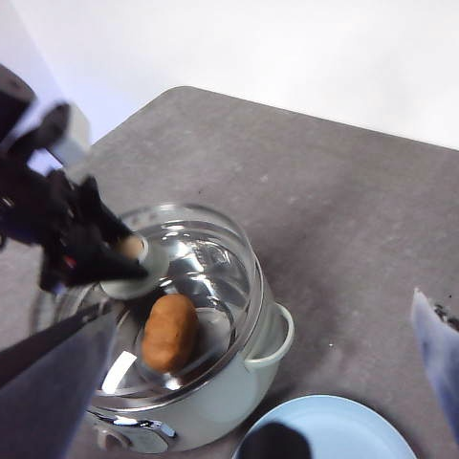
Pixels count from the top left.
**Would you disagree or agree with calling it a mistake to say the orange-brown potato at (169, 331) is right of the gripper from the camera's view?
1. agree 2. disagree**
1

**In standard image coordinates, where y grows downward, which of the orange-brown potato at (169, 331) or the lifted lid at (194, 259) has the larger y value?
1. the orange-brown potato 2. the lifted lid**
1

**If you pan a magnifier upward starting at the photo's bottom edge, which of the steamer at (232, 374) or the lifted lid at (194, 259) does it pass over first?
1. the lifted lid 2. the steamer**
2

